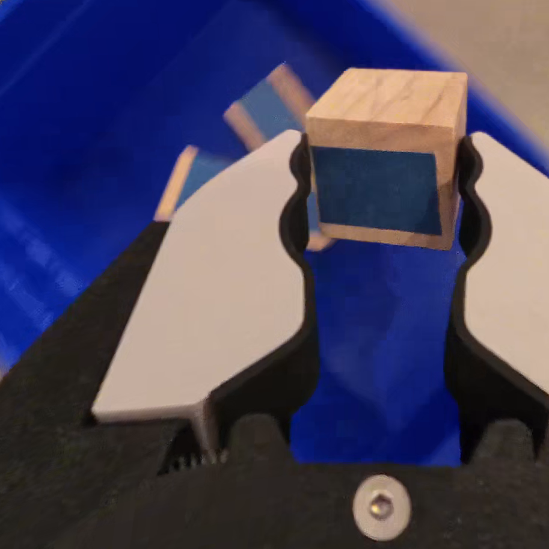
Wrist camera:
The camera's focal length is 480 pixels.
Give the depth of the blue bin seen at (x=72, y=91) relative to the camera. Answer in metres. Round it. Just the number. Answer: 0.28
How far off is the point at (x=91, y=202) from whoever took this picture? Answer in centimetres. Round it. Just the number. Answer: 34
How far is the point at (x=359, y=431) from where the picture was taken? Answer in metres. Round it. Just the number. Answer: 0.31
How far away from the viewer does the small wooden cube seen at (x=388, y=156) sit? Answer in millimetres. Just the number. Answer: 117
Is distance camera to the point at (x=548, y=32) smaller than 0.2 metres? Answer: no
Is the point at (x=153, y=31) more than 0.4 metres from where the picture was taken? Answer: no
